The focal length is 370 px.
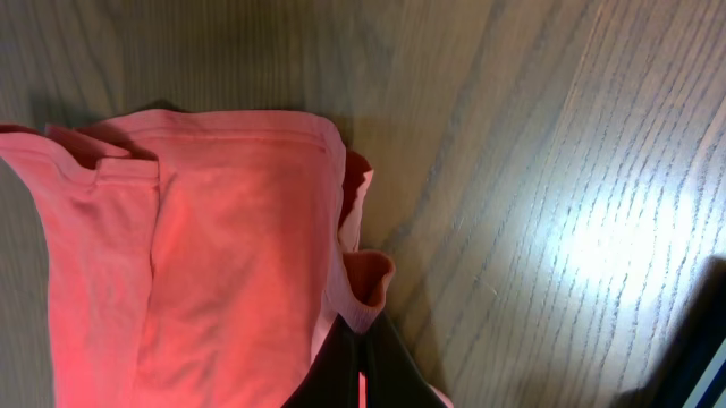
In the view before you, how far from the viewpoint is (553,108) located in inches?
7.81

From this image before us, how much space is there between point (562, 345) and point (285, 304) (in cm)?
18.9

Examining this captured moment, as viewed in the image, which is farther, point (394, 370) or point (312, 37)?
point (312, 37)

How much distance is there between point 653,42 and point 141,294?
36.1 cm

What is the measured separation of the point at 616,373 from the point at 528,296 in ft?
0.25

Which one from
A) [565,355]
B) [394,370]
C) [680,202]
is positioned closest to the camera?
[394,370]

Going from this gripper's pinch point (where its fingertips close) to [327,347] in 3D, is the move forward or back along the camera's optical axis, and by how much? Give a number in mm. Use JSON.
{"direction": "back", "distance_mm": 23}

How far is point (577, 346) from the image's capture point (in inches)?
9.17

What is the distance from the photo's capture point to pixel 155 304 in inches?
11.70

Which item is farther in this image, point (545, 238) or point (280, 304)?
point (280, 304)

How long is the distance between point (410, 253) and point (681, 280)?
0.509 feet

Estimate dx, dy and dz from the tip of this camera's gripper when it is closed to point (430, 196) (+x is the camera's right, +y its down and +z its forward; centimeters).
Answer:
(4.4, -3.8, 13.1)

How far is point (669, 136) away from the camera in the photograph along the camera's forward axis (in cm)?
19.0

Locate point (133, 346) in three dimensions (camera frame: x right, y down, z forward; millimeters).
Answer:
(-195, 124, 315)

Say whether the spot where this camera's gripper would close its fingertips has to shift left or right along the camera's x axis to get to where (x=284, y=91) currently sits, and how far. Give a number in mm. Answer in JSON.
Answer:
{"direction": "left", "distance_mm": 46}

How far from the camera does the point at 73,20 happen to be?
24.4 centimetres

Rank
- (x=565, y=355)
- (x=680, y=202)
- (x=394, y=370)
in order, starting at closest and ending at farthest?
(x=394, y=370), (x=680, y=202), (x=565, y=355)

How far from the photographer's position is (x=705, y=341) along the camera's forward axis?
0.678 ft

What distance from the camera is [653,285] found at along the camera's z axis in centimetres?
21.3

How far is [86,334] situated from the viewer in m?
0.32

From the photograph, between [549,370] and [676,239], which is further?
[549,370]

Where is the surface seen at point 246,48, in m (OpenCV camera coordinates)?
(-0.069, -0.095, 0.224)

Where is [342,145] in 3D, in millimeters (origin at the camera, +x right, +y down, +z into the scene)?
(-10, -34, 217)

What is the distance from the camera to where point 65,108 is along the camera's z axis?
26.4cm

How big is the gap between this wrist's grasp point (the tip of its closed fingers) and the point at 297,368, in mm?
217

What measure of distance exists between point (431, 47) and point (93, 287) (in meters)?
0.32

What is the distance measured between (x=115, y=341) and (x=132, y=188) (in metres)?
0.16
